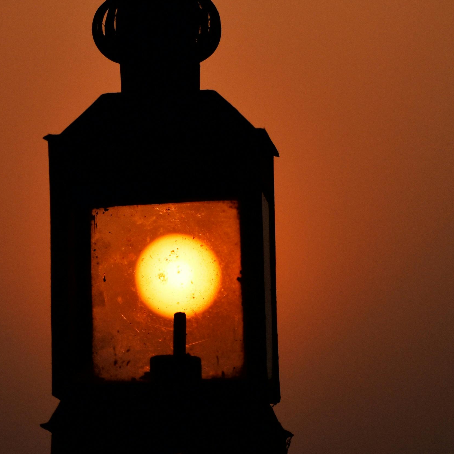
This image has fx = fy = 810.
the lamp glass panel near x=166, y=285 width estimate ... 71 mm
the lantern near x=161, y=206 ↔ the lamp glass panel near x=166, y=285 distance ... 38 mm
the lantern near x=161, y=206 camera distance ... 386 mm
